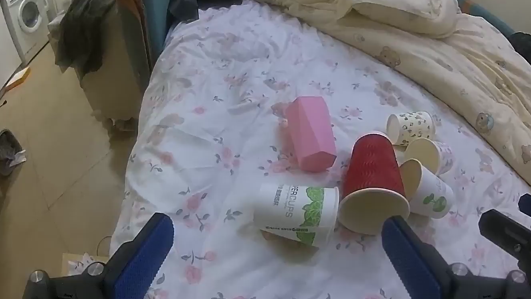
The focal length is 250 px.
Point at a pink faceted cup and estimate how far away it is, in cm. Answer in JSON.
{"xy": [311, 139], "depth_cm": 32.0}
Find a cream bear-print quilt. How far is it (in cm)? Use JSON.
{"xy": [455, 49], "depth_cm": 59.8}
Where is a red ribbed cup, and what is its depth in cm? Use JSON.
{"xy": [375, 185], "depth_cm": 24.7}
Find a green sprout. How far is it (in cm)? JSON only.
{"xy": [429, 195], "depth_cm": 26.6}
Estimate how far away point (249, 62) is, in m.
0.51
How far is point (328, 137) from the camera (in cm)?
32.9
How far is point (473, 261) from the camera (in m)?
0.25
